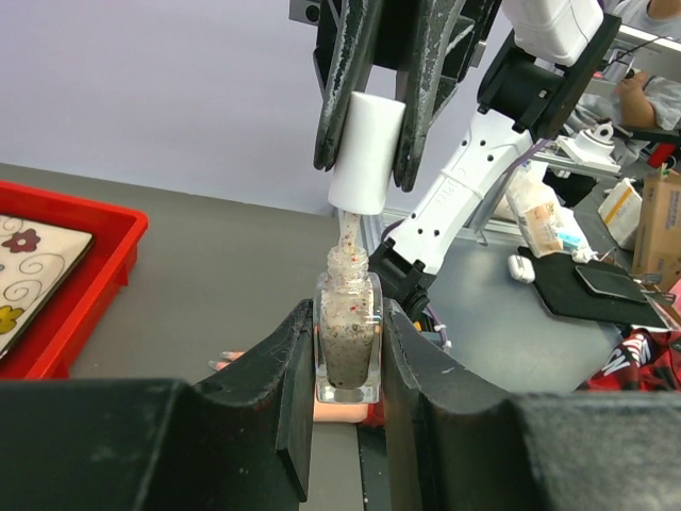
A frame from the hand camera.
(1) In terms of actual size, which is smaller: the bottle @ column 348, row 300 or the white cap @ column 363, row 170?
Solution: white cap
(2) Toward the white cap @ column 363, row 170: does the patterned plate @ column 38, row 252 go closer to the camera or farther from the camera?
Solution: closer
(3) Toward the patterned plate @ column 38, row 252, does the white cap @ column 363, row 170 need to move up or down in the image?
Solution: down
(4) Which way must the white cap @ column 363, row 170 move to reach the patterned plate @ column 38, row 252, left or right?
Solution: left
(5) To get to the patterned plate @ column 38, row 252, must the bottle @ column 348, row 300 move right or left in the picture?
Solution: left
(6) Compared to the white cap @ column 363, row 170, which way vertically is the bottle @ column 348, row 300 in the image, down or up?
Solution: down
